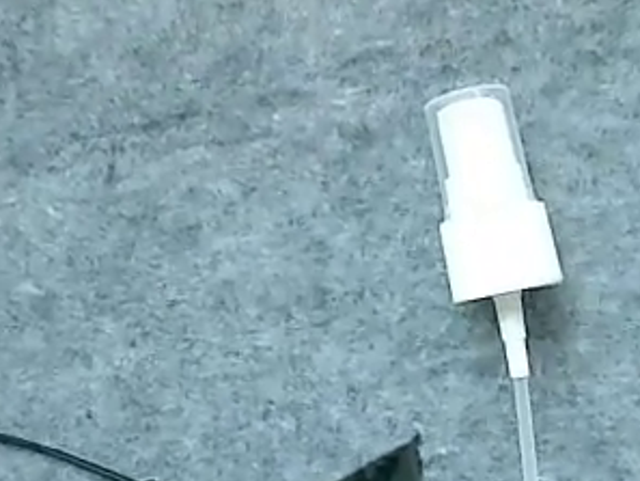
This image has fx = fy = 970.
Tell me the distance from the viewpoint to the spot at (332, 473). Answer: ~22.1 cm
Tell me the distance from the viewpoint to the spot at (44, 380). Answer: ~24.7 cm
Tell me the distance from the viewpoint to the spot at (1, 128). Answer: ~24.8 cm
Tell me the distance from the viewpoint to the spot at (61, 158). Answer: ~24.2 cm
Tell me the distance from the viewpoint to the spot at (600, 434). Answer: ~19.8 cm
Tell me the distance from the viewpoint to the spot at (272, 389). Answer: ~22.5 cm
